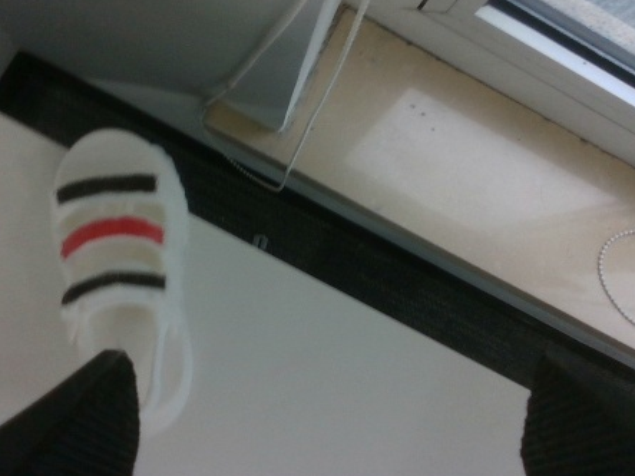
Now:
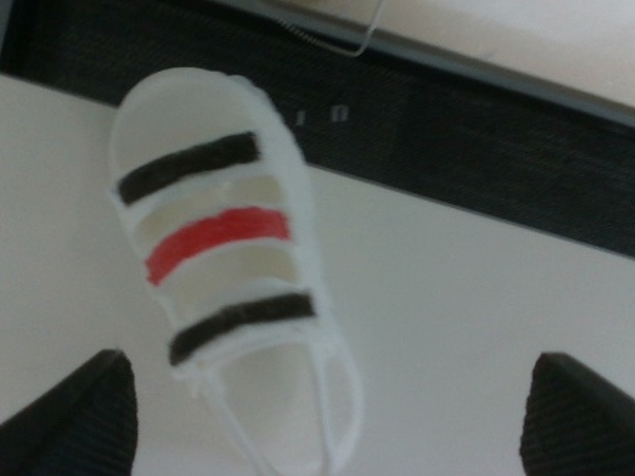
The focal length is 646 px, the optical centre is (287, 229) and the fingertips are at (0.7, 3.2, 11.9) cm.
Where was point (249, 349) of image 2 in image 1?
[116, 302]
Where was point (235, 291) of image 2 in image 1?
[117, 264]
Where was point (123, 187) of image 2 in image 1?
[60, 192]
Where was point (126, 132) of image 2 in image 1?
[72, 159]
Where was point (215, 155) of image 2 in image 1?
[127, 182]
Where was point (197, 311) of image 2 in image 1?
[88, 274]
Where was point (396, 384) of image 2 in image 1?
[222, 388]
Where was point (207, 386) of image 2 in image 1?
[82, 328]
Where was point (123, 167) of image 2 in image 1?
[64, 179]
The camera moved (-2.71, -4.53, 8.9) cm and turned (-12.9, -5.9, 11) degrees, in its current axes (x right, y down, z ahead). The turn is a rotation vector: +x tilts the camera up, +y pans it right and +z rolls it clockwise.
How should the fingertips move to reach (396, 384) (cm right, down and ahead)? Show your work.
Same point in image 1: (222, 388)
Lens distortion: small
With the camera's turn undone = (222, 388) rotated by (12.9, 5.9, -11) degrees = (306, 243)
Shift in y = 243 - 384 = -141 px
Pixels from centre = 243 - 229 = 14 px
Depth = (focal length * move down - pixels from centre * move ahead) / shift = (646 * (-4.53) - 14 * 8.9) / (-141) = (-2926.38 - 124.6) / (-141) = -3050.98 / (-141) = 21.6 cm
Right of the camera = (x - centre x) * depth / focal length = (396 - 287) * 21.6 / 646 = 3.6 cm
Down from the camera = (y - centre y) * depth / focal length = (384 - 229) * 21.6 / 646 = 5.2 cm
Offset = (right, down, depth) - fingertips = (3.6, 5.2, 21.6) - (0.7, 3.2, 11.9) = (2.9, 2.0, 9.7) cm
Is that point where the fingertips would close? no
